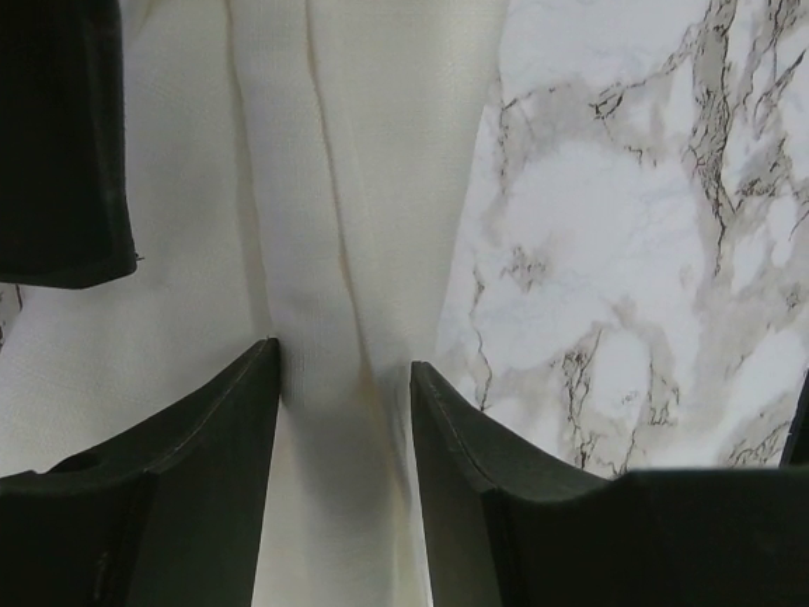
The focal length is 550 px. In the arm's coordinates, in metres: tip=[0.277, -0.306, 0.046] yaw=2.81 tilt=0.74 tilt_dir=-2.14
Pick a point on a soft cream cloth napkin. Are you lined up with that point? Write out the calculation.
Soft cream cloth napkin: at (337, 73)
Spot straight below the gripper: (334, 364)
Error right in the picture ≈ 0.002 m
Error up in the picture ≈ 0.080 m
Picture right, in the arm's axes = (cos(yaw), sin(yaw)) = (cos(2.81), sin(2.81)) = (-0.946, 0.326)
Picture up, in the arm's axes = (-sin(yaw), cos(yaw)) = (-0.326, -0.946)
Move = error right · picture right + error up · picture up = 0.002 · (-0.946, 0.326) + 0.080 · (-0.326, -0.946) = (-0.028, -0.075) m
New position = tip + move = (0.277, -0.306) + (-0.028, -0.075) = (0.249, -0.381) m
Length of the move = √((-0.028)² + (-0.075)²) = 0.080 m
Lined up (within 0.02 m)? 0.080 ≥ 0.02, so no
